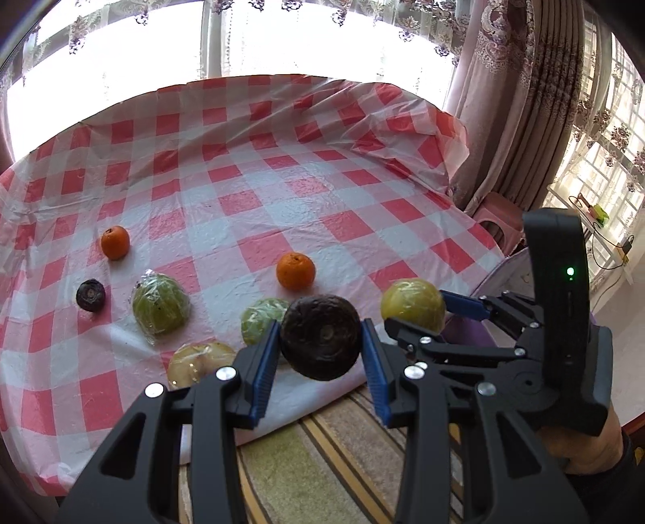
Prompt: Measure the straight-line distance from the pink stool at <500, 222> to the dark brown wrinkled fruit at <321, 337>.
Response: roughly 1.252 m

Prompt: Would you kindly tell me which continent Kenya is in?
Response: Africa

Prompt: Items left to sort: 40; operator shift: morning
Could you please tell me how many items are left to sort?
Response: 40 items

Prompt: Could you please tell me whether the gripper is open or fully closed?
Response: Partly open

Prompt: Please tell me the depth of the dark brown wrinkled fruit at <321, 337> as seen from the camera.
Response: roughly 0.106 m

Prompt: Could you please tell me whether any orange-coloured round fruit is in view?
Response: Yes, there are orange-coloured round fruits in view.

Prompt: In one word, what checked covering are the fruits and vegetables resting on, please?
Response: Tablecloth

